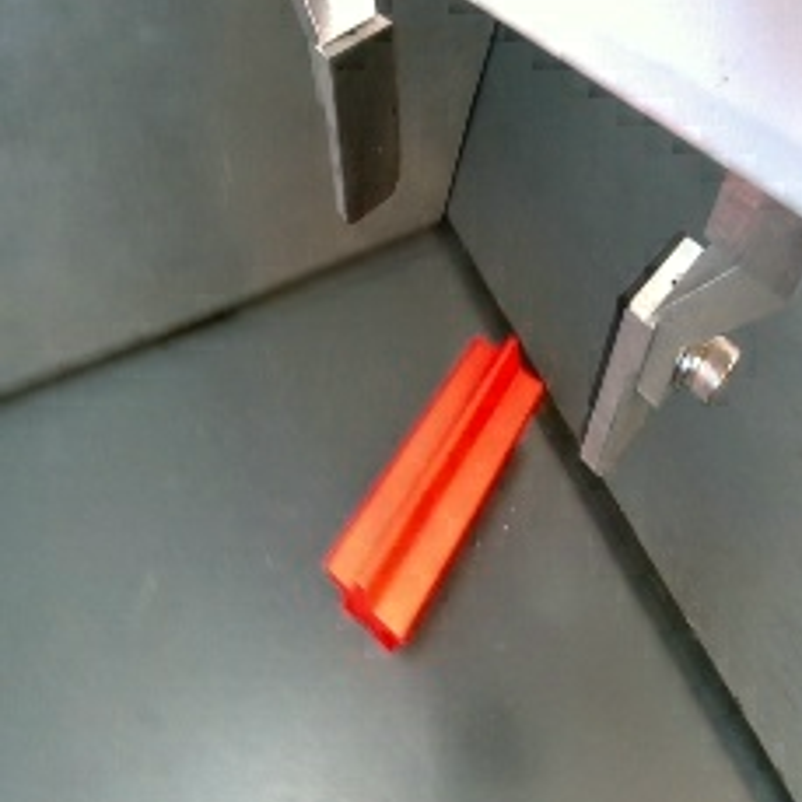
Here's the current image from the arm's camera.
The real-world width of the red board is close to 0.035m.
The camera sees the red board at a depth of 0.190m.
